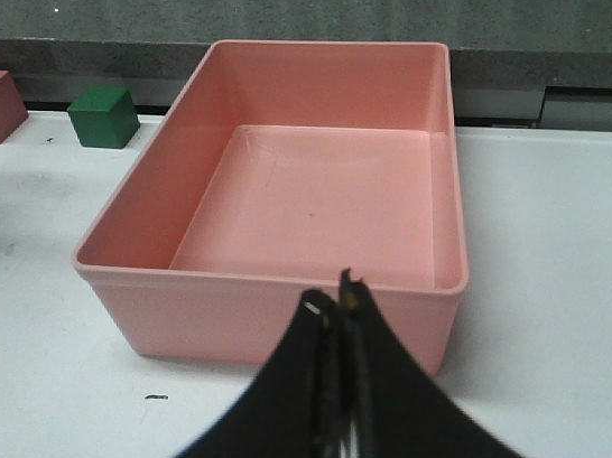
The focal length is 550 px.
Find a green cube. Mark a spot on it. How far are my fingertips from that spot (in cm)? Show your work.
Where the fingertips would meet: at (340, 329), depth ≈ 11.7 cm
Green cube: at (103, 118), depth ≈ 58.5 cm
Ahead = object depth − fingertip depth = 58.5 − 11.7 = 46.8 cm
Right of the fingertips ≈ -23.7 cm
Down from the fingertips ≈ -9.6 cm
Straight-line distance = √(ahead² + right² + down²) = √(46.8² + (-23.7)² + (-9.6)²) = 53.3 cm
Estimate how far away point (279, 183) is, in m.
0.546
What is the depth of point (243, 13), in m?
0.652
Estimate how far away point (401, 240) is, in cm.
47.9
